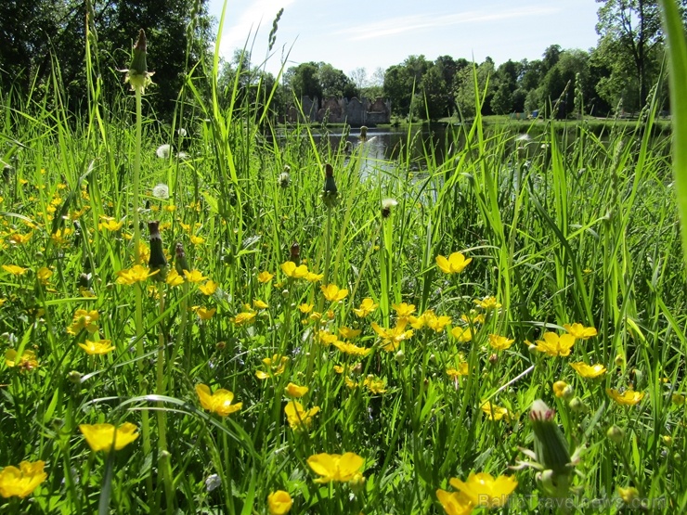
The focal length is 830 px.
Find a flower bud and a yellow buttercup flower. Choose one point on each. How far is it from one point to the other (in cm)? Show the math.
Flower bud: pixel (549, 439), depth ≈ 27.3 cm
Yellow buttercup flower: pixel (486, 489), depth ≈ 27.4 cm
Gap across the image ≈ 2.6 cm
Depth gap = 27.4 − 27.3 = 0.1 cm
Distance = √(gap across the image² + depth gap²) = √(2.6² + 0.1²) = 2.6 cm
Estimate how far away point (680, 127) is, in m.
0.24
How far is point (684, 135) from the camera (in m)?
0.24
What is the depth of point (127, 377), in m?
0.35
